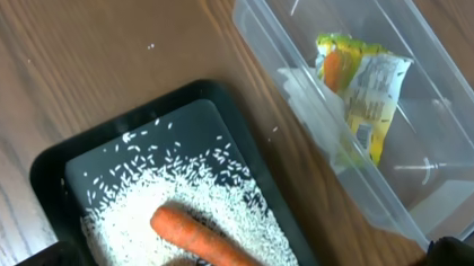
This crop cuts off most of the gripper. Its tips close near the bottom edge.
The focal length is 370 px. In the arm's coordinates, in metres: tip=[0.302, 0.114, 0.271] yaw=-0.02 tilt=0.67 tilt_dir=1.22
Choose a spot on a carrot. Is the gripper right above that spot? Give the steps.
Carrot: pixel (175, 225)
Spot straight below the gripper: (185, 209)
Gap right in the picture ≈ -0.011 m
Gap up in the picture ≈ -0.013 m
Picture right, in the arm's axes = (cos(yaw), sin(yaw)) = (cos(-0.02), sin(-0.02)) = (1.000, -0.020)
Picture up, in the arm's axes = (-sin(yaw), cos(yaw)) = (0.020, 1.000)
Move = gap right * picture right + gap up * picture up = -0.011 * (1.000, -0.020) + (-0.013) * (0.020, 1.000) = (-0.011, -0.013) m
Goal = tip + move = (0.302, 0.114) + (-0.011, -0.013) = (0.291, 0.101) m
Length of the move = sqrt((-0.011)^2 + (-0.013)^2) = 0.017 m
Lined up (within 0.02 m)? 0.017 < 0.02, so yes
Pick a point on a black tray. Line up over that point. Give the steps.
Black tray: pixel (64, 201)
Spot straight below the gripper: (185, 209)
Gap right in the picture ≈ -0.111 m
Gap up in the picture ≈ 0.008 m
Picture right, in the arm's axes = (cos(yaw), sin(yaw)) = (cos(-0.02), sin(-0.02)) = (1.000, -0.020)
Picture up, in the arm's axes = (-sin(yaw), cos(yaw)) = (0.020, 1.000)
Move = gap right * picture right + gap up * picture up = -0.111 * (1.000, -0.020) + 0.008 * (0.020, 1.000) = (-0.111, 0.010) m
Goal = tip + move = (0.302, 0.114) + (-0.111, 0.010) = (0.191, 0.124) m
Length of the move = sqrt((-0.111)^2 + 0.010^2) = 0.111 m
Lined up before moving (within 0.02 m)? 0.111 >= 0.02, so no
